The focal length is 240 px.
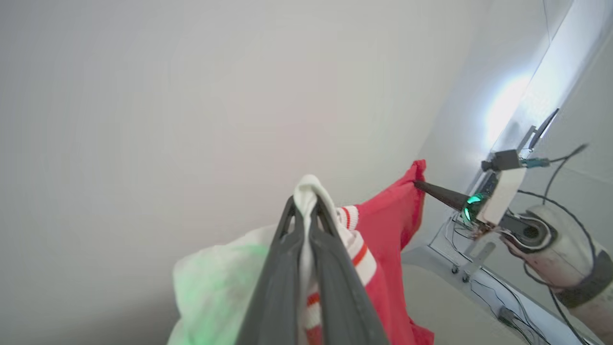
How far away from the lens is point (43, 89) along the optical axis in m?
0.172

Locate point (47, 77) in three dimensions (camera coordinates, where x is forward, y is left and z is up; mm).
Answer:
(171, 193, 66)

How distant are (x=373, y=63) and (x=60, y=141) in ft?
1.211

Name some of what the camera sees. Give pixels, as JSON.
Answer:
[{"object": "small wheeled stand", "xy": [480, 258]}, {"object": "garment", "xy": [388, 225]}]

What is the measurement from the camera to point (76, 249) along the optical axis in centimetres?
23.0

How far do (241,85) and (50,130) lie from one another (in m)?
0.165

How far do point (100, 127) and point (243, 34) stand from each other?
6.10 inches

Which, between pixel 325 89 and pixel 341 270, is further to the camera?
pixel 325 89

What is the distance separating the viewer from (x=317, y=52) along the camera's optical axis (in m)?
0.293

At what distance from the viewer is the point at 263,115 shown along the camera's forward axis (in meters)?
0.285

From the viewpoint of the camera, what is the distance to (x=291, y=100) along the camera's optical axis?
0.298 metres

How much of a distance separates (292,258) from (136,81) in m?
0.219

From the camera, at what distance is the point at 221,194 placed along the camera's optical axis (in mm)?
296

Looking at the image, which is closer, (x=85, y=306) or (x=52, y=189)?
(x=52, y=189)

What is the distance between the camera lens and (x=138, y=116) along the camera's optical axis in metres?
0.215

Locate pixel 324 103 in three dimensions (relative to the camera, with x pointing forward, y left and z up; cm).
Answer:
(33.0, -2.9, 8.5)

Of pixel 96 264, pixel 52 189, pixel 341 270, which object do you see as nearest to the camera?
pixel 341 270

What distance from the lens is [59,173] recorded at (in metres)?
0.198
